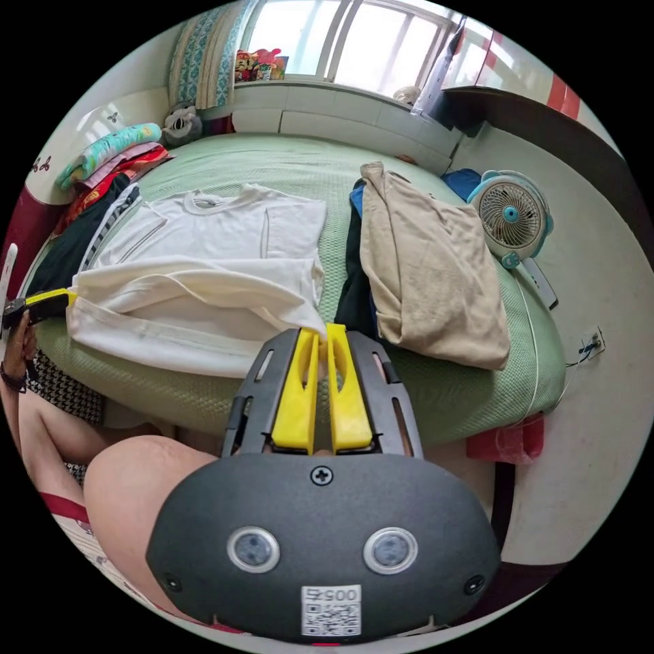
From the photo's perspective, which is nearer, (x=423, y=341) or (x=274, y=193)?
(x=423, y=341)

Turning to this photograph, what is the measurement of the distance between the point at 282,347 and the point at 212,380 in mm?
149

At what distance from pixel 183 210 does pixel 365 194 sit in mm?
381

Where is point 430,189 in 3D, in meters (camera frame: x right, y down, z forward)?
(0.474, -0.663, 0.674)

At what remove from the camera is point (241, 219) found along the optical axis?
300 millimetres

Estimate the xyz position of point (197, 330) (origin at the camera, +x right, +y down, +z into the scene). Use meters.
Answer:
(-0.152, -0.001, 0.189)

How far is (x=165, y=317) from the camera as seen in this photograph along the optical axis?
18.5cm

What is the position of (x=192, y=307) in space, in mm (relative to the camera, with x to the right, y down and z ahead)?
(-163, -28, 192)

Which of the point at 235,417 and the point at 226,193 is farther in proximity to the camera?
the point at 226,193

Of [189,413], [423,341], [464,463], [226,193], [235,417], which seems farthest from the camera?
[464,463]

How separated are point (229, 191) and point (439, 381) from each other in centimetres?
56.8

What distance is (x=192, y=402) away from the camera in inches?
7.10

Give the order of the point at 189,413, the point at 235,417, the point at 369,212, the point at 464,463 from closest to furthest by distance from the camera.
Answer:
the point at 235,417
the point at 189,413
the point at 369,212
the point at 464,463

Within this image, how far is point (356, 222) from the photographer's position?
0.286 metres

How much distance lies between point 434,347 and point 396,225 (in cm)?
15.7

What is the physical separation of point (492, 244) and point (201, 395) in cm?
79.2

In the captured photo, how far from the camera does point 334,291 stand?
25.9cm

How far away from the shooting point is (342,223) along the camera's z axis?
0.336 metres

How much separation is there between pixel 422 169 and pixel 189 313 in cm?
159.3

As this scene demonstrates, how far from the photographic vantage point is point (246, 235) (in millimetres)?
282

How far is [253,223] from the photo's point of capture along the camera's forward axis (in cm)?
29.8

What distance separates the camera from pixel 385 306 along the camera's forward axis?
6.98 inches

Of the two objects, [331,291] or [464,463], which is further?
[464,463]
